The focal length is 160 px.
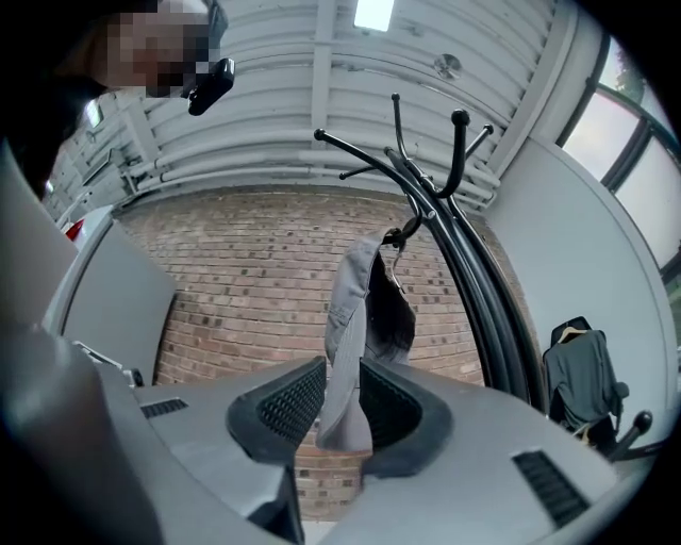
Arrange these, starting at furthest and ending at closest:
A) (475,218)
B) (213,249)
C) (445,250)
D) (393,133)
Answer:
(475,218) > (393,133) > (213,249) > (445,250)

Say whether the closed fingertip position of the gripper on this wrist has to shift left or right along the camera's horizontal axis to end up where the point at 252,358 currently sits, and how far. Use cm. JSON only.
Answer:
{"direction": "left", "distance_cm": 38.4}

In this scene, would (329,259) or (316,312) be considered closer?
(316,312)

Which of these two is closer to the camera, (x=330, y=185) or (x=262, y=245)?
(x=262, y=245)

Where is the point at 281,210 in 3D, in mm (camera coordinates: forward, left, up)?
(1096, 437, 466)

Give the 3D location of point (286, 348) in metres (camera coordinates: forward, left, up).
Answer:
(0.656, 0.240, -0.333)

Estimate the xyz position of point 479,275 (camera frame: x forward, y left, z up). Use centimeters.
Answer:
(13.3, -14.0, -0.2)

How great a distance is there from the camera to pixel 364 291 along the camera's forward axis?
0.521 ft

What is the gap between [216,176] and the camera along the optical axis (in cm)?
105.8

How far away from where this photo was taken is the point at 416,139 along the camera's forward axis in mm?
1221

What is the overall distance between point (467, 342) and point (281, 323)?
1024 mm

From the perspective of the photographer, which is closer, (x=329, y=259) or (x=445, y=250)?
(x=445, y=250)

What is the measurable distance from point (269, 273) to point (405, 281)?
0.77 meters

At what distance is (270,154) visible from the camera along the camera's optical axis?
1.03 m

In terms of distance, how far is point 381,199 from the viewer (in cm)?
131.1

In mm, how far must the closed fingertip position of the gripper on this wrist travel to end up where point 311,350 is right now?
642

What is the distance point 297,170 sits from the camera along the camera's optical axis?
45.49 inches

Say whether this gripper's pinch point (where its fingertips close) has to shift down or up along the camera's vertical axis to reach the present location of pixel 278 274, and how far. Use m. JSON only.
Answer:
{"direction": "up", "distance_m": 0.050}

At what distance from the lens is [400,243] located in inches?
9.55

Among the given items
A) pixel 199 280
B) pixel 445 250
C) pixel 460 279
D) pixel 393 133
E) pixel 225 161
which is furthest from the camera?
pixel 393 133

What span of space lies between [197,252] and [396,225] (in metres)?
1.41

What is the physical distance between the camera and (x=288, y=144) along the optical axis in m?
1.09

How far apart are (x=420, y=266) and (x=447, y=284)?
21.4 centimetres

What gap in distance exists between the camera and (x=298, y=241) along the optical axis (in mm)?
963

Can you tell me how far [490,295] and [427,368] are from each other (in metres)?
0.76

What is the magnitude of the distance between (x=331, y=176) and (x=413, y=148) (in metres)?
0.73

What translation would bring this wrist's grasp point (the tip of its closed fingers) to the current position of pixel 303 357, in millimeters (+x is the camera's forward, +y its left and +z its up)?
(541, 155, -313)
